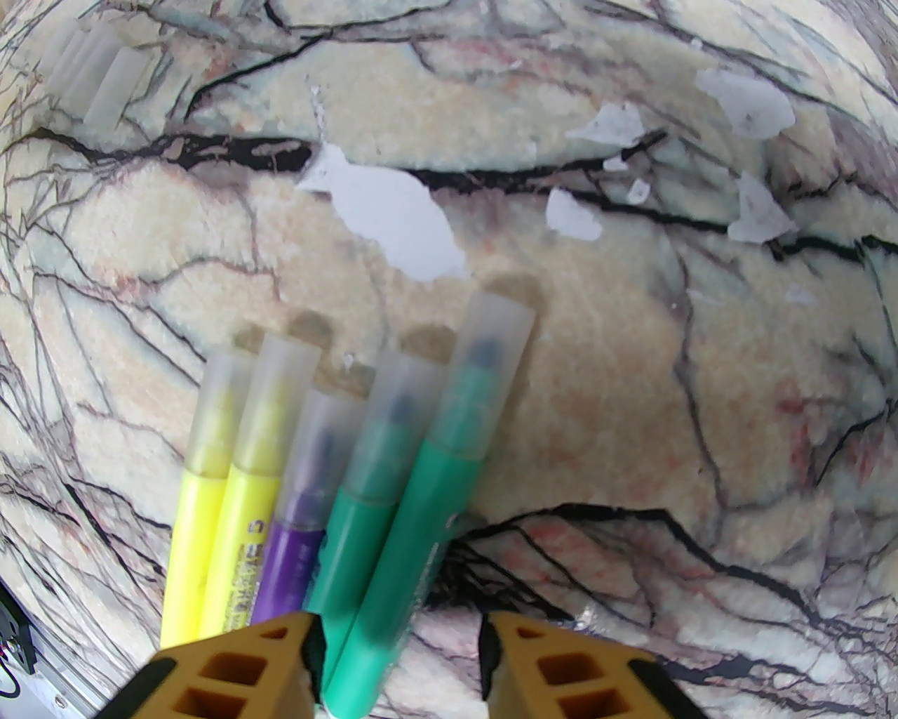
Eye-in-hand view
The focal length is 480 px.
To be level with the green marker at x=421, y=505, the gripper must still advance 2.0 centimetres.
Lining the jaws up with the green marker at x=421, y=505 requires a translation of 0.2 centimetres to the right and 0.9 centimetres up.
